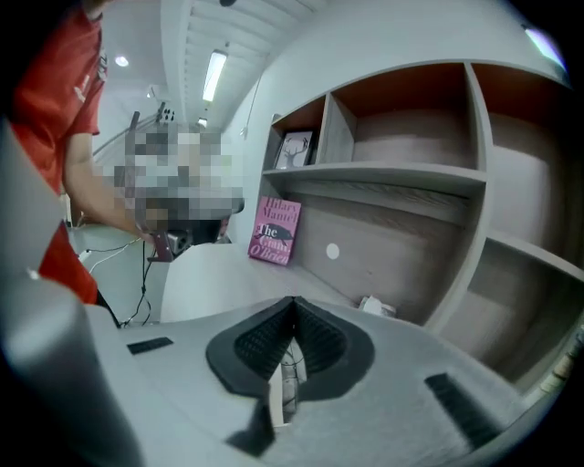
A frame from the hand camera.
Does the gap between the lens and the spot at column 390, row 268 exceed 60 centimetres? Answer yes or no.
No.

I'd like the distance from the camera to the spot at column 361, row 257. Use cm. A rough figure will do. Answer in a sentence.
In this image, the depth of the spot at column 361, row 257 is roughly 35 centimetres.

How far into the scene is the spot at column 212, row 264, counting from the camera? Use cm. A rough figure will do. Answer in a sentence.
The spot at column 212, row 264 lies at roughly 42 centimetres from the camera.

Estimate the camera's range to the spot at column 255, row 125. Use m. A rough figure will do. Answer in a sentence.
In camera coordinates, the spot at column 255, row 125 has a depth of 1.07 metres.

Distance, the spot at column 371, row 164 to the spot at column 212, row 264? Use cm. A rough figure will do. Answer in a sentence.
A straight line from the spot at column 371, row 164 to the spot at column 212, row 264 would be 52 centimetres long.

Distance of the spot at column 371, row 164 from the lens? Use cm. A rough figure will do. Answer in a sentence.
Relative to the camera, the spot at column 371, row 164 sits at a depth of 20 centimetres.

